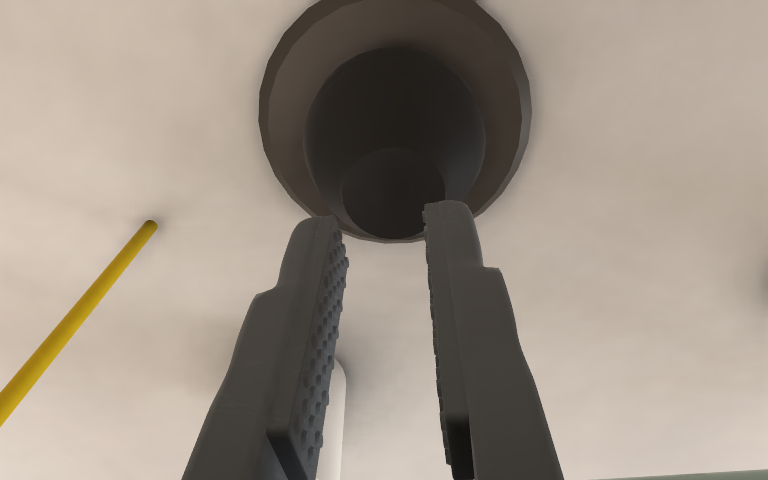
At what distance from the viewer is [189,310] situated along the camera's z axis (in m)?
0.25

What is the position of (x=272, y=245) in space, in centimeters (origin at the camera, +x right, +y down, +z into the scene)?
(-5.4, 0.3, 22.8)

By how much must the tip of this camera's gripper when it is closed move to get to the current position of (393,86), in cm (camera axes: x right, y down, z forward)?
(0.2, -3.6, 1.3)

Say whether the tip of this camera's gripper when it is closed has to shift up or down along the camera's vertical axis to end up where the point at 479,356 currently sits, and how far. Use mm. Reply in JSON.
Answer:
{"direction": "down", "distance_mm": 29}

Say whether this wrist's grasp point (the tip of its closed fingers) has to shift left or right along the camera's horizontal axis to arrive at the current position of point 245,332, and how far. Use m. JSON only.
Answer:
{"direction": "left", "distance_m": 0.025}

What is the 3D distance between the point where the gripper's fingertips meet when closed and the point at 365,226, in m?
0.02

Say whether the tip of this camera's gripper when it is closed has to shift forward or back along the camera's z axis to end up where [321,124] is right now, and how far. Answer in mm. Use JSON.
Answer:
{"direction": "forward", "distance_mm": 21}

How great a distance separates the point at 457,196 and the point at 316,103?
5.8 centimetres

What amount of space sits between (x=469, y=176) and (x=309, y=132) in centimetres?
5.7

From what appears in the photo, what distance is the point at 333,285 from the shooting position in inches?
4.11

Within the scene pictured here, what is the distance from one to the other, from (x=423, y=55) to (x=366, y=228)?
0.06 meters

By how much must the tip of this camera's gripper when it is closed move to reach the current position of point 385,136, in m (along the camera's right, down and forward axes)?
(0.000, -0.020, 0.006)

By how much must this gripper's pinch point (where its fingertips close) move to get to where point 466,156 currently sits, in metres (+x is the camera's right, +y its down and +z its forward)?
(0.026, -0.016, 0.019)

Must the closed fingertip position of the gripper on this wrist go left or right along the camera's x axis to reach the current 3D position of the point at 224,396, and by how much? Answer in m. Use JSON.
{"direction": "left", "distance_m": 0.025}

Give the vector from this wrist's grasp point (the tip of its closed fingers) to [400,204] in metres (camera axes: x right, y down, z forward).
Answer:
(0.005, 0.000, 0.011)

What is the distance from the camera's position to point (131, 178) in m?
0.21

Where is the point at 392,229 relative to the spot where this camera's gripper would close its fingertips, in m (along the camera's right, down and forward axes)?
(0.002, 0.008, 0.018)

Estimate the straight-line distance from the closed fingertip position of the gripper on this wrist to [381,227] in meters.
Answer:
0.02

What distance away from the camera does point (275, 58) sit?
0.574 ft

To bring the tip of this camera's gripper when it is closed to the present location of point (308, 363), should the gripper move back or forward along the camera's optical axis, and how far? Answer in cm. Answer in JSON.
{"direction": "back", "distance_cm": 5.5}
